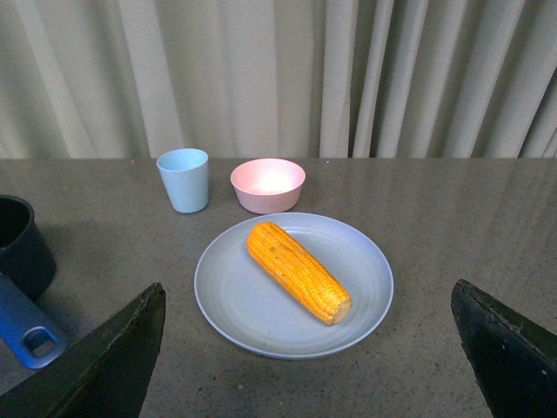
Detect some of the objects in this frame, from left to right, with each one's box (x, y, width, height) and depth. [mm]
- black pan with blue handle: [0, 195, 68, 174]; 382 mm
- light blue cup: [157, 148, 52, 65]; 494 mm
- light gray plate: [194, 212, 199, 148]; 386 mm
- pink bowl: [231, 158, 74, 56]; 602 mm
- yellow corn cob: [246, 221, 106, 104]; 377 mm

